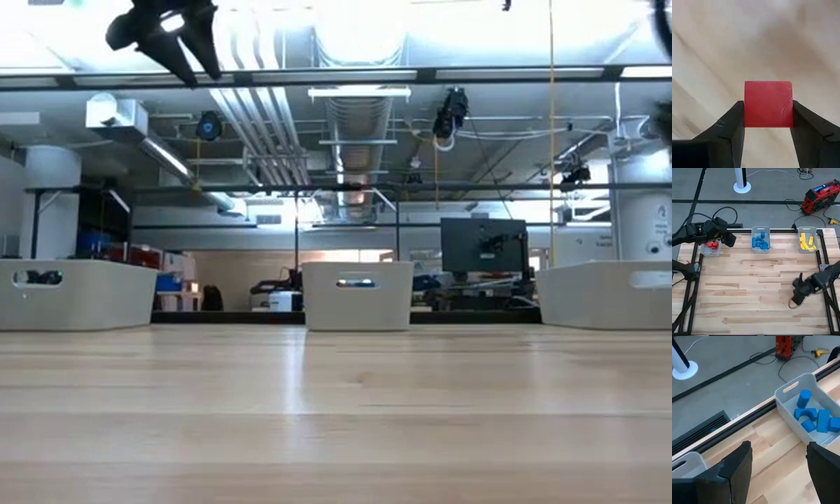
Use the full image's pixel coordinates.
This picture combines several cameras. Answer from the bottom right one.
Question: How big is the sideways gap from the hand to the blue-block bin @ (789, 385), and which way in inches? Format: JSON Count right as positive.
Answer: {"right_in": 2.2}

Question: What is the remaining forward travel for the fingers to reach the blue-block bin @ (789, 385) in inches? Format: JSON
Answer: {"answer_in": 13.6}

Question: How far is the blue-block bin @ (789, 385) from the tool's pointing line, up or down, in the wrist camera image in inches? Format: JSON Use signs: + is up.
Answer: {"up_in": 0.2}

